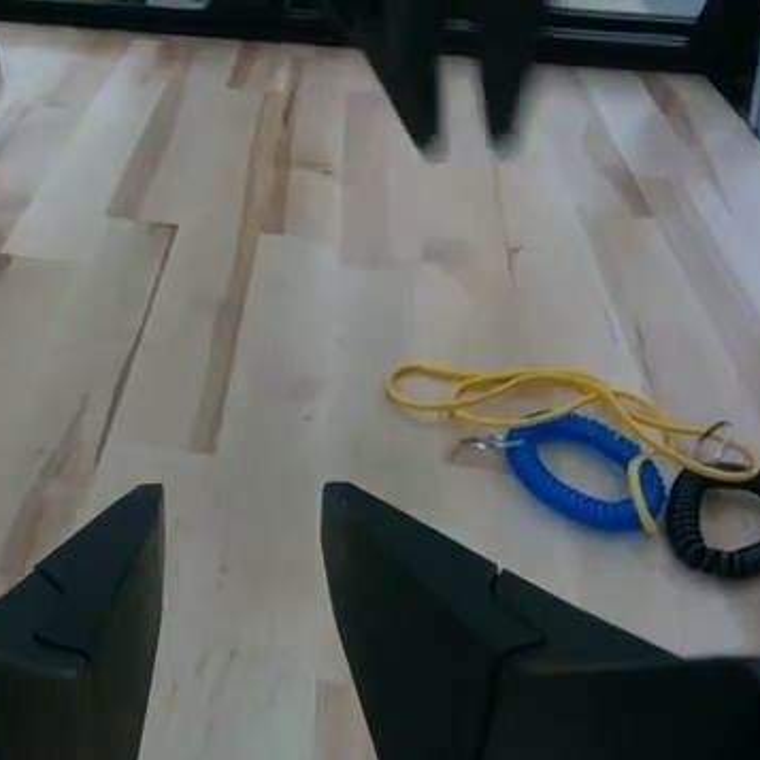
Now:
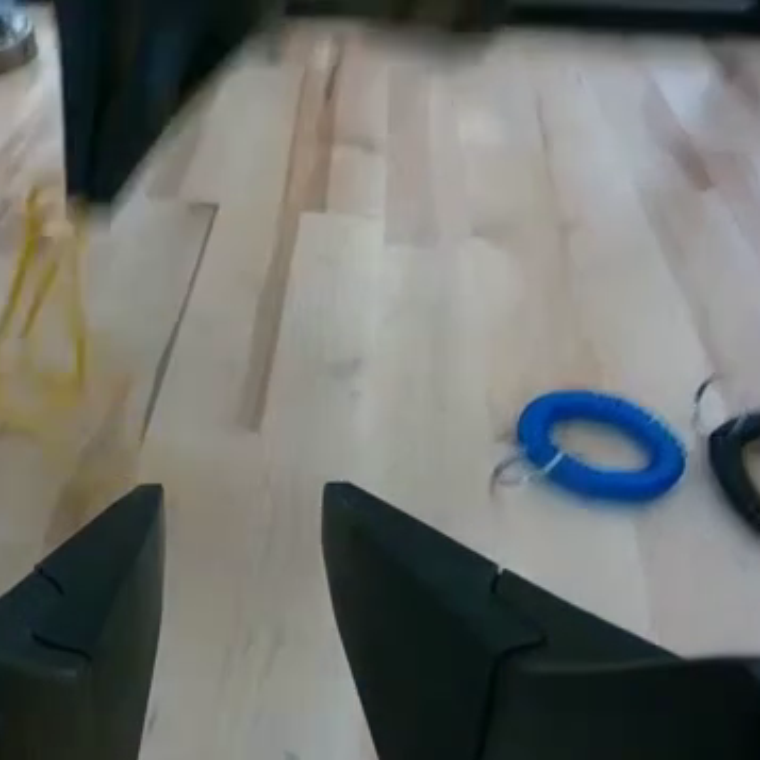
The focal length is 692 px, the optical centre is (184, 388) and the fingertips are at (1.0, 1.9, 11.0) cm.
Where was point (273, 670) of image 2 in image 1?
[225, 686]
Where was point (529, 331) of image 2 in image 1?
[477, 353]
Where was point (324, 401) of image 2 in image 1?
[279, 423]
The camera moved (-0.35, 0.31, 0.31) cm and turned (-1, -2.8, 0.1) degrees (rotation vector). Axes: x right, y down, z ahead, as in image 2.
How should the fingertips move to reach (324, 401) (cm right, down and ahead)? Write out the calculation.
Match in image 1: (279, 423)
Lens distortion: small
With the camera's turn undone = (279, 423) rotated by (1, 2.8, -0.1) degrees = (314, 411)
Parallax in x = 314 - 324 = -10 px
Pixels from centre = 314 - 184 = 130 px
Depth = (focal length * move right - pixels from centre * move ahead) / parallax = (692 * (-0.35) - 130 * 0.31) / (-10) = (-242.2 - 40.3) / (-10) = -282.5 / (-10) = 28.2 cm
Right of the camera = (x - centre x) * depth / focal length = (324 - 184) * 28.2 / 692 = 5.7 cm
Down from the camera = (y - centre y) * depth / focal length = (401 - 388) * 28.2 / 692 = 0.5 cm
Offset = (right, down, depth) - fingertips = (5.7, 0.5, 28.2) - (1.0, 1.9, 11.0) = (4.7, -1.4, 17.2) cm
Is that point where the fingertips would close? no
